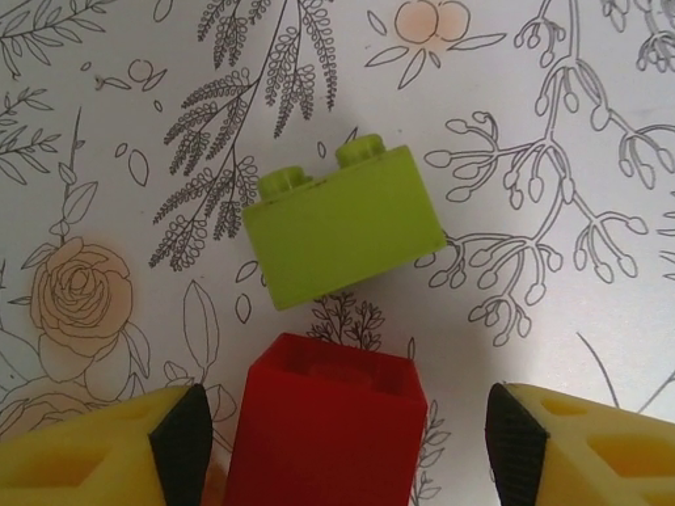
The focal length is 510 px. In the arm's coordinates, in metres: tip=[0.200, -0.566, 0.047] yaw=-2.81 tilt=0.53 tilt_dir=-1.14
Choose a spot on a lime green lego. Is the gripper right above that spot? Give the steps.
Lime green lego: at (337, 226)
Going straight down, the gripper lands at: (349, 407)
Offset right in the image ~ -0.001 m
Offset up in the image ~ 0.033 m
Image right, in the arm's axes = (cos(yaw), sin(yaw)) = (cos(-2.81), sin(-2.81)) = (-0.946, -0.326)
Image up, in the arm's axes = (-sin(yaw), cos(yaw)) = (0.326, -0.946)
Move = offset right * image right + offset up * image up = -0.001 * (-0.946, -0.326) + 0.033 * (0.326, -0.946) = (0.012, -0.031) m
Target = tip + move = (0.200, -0.566) + (0.012, -0.031) = (0.212, -0.597) m
Distance to move = sqrt(0.012**2 + (-0.031)**2) = 0.033 m
Lined up (within 0.02 m)? 0.033 >= 0.02, so no
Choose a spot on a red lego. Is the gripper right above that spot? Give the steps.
Red lego: at (325, 424)
Going straight down, the gripper lands at: (349, 407)
Offset right in the image ~ -0.003 m
Offset up in the image ~ -0.001 m
Image right, in the arm's axes = (cos(yaw), sin(yaw)) = (cos(-2.81), sin(-2.81)) = (-0.946, -0.326)
Image up, in the arm's axes = (-sin(yaw), cos(yaw)) = (0.326, -0.946)
Move = offset right * image right + offset up * image up = -0.003 * (-0.946, -0.326) + (-0.001) * (0.326, -0.946) = (0.003, 0.002) m
Target = tip + move = (0.200, -0.566) + (0.003, 0.002) = (0.203, -0.564) m
Distance to move = sqrt(0.003**2 + 0.002**2) = 0.004 m
Lined up (within 0.02 m)? 0.004 < 0.02, so yes
